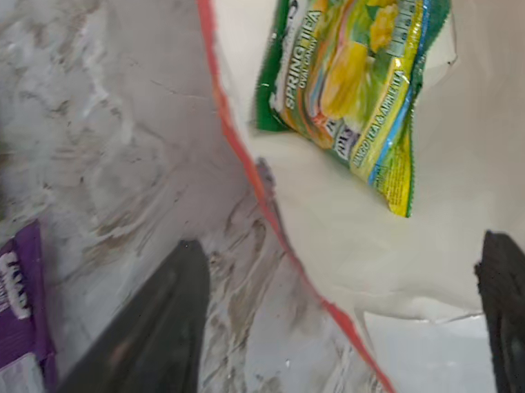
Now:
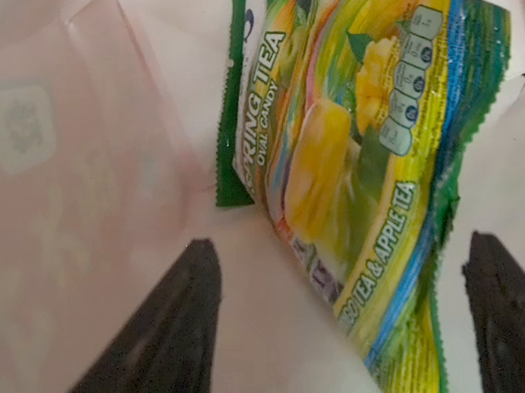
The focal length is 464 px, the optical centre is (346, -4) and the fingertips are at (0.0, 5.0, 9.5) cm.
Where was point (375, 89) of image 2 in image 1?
[383, 30]
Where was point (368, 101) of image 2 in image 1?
[378, 37]
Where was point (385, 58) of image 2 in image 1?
[389, 14]
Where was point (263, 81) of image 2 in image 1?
[307, 38]
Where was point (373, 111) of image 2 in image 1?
[381, 40]
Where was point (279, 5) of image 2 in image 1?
out of view
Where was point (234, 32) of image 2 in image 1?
[278, 15]
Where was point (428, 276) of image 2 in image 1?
[408, 118]
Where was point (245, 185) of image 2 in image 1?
[281, 111]
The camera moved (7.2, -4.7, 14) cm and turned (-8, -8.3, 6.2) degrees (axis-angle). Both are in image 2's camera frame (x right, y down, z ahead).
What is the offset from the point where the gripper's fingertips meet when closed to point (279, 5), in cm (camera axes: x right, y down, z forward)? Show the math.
In image 1: out of view, so can't triangulate
Depth ≈ 20.1 cm
Right of the camera = (x - centre x) × depth / focal length = (279 - 346) × 20.1 / 464 = -2.9 cm
Down from the camera = (y - centre y) × depth / focal length = (5 - (-4)) × 20.1 / 464 = 0.4 cm
From the fingertips = (right, down, depth) - fingertips = (-2.9, 0.4, 20.1) - (0.0, 5.0, 9.5) = (-2.9, -4.6, 10.6) cm
If I closed now, would that point be between the fingertips? no
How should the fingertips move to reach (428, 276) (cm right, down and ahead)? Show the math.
In image 1: (408, 118)
Lens distortion: small
Corrected for the turn = (408, 118) rotated by (8, 8.3, -6.2) degrees = (485, 43)
Disparity in y = 43 - 276 = -233 px
Pixels from centre = 43 - (-4) = 47 px
Depth = (focal length × move down - pixels from centre × move ahead) / disparity = (464 × (-4.7) - 47 × 14) / (-233) = (-2180.8 - 658) / (-233) = -2838.8 / (-233) = 12.2 cm
Right of the camera ≈ 2.2 cm
Down from the camera ≈ 6.9 cm
From the fingertips = (right, down, depth) - fingertips = (2.2, 6.9, 12.2) - (0.0, 5.0, 9.5) = (2.2, 1.9, 2.7) cm
If I closed now, would that point be between the fingertips? no
